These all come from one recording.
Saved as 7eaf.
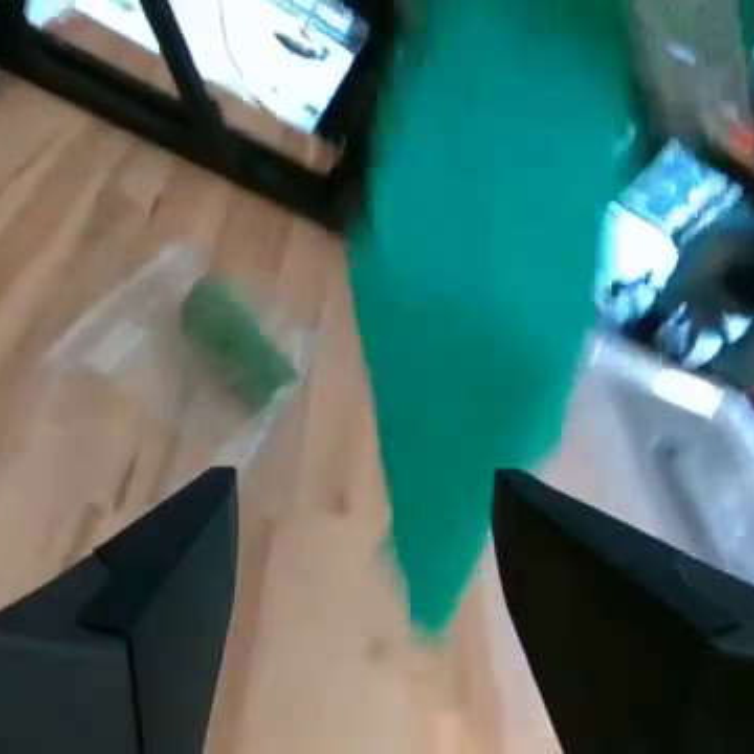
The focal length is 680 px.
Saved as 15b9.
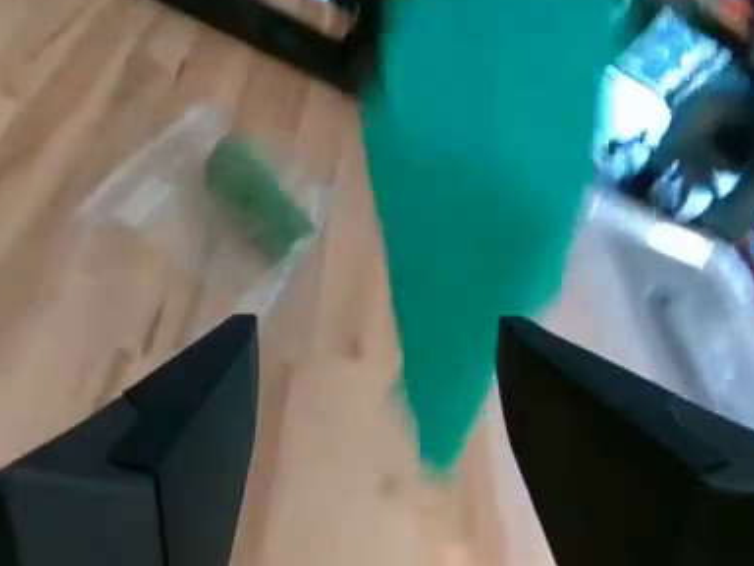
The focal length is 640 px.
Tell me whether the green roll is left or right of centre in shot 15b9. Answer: Left
